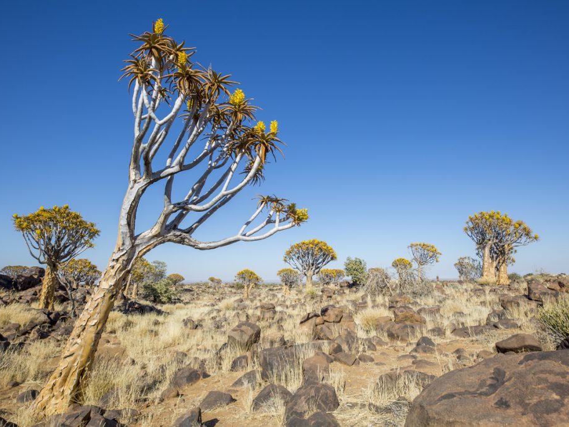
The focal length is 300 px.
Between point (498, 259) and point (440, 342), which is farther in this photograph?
point (498, 259)

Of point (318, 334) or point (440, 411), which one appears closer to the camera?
point (440, 411)

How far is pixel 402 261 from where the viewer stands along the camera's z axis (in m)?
24.8

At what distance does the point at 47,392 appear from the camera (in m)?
4.58

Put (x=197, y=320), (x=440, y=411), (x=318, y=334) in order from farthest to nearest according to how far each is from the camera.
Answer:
1. (x=197, y=320)
2. (x=318, y=334)
3. (x=440, y=411)

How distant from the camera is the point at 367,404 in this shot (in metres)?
4.17

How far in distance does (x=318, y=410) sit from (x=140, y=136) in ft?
15.7

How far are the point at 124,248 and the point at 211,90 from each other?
10.4 feet

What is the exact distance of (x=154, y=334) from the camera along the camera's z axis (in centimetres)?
1082

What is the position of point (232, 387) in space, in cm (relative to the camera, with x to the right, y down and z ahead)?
(-100, 336, 578)

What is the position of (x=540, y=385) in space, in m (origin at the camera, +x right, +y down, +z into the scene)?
(2.23, 1.49, 2.59)

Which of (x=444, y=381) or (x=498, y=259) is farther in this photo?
(x=498, y=259)

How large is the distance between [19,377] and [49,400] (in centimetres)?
258

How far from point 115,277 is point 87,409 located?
1.80 metres

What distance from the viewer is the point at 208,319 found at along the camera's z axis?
14040 millimetres

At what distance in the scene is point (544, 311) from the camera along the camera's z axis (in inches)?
288

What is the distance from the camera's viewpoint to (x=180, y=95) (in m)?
5.33

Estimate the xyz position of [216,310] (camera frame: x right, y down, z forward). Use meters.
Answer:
(-3.84, 5.47, 16.93)

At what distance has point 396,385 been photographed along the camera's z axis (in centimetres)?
472

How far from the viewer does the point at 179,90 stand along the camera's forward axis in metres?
5.34

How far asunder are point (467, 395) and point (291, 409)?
229 cm

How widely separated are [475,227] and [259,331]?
27952 millimetres

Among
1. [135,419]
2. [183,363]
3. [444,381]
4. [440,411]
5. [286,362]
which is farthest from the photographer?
[183,363]
